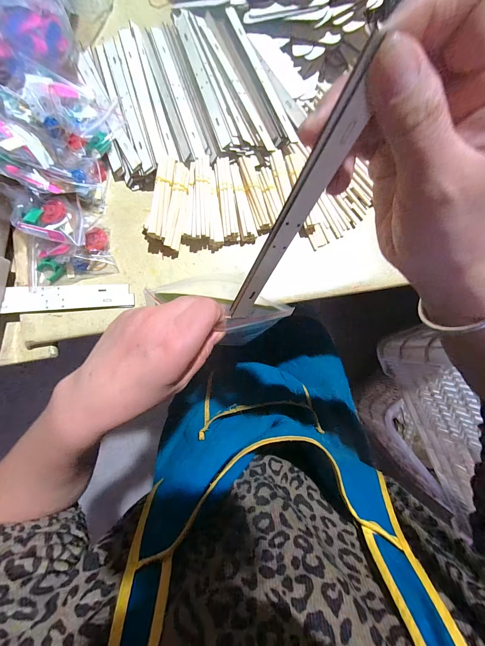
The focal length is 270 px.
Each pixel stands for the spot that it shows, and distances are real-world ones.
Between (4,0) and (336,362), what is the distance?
2.351 feet

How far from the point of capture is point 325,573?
0.590ft

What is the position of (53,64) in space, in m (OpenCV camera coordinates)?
(-0.235, -0.322, 0.335)

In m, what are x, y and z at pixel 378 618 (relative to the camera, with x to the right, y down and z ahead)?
(0.085, 0.185, 0.168)

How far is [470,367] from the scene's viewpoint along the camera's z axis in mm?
244

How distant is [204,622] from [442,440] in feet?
2.36

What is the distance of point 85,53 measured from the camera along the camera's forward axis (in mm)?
376

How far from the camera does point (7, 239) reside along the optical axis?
34.8 centimetres

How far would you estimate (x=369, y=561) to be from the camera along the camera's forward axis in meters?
0.20

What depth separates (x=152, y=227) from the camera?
0.34 meters

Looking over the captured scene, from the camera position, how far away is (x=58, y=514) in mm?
267

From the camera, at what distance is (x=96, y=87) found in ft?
1.21

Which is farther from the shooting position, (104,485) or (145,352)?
(104,485)

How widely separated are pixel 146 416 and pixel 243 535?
949 millimetres

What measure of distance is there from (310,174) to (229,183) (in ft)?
0.79

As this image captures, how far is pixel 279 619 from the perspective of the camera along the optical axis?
0.515ft

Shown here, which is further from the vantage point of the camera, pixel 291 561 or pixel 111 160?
pixel 111 160

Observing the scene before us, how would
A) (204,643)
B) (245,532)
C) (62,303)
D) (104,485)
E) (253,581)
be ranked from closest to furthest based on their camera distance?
1. (204,643)
2. (253,581)
3. (245,532)
4. (62,303)
5. (104,485)

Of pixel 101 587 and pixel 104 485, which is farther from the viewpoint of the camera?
pixel 104 485

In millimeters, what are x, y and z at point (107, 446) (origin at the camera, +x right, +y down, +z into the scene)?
(-496, 456, 990)

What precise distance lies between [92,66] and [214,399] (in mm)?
531

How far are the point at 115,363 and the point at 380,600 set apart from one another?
0.798ft

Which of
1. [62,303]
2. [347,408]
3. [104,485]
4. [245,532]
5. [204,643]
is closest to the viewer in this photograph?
[204,643]
